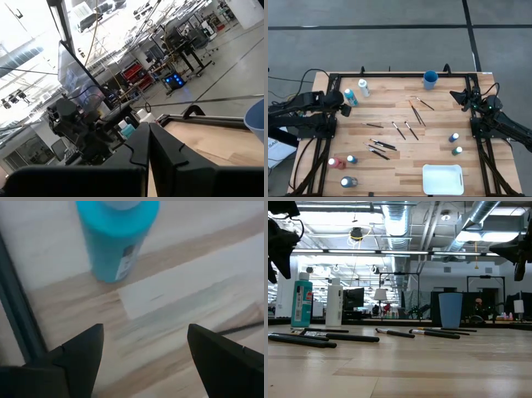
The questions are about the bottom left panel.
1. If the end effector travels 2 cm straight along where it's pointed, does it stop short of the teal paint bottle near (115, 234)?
no
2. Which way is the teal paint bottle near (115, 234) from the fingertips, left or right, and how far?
left: 0.8 in
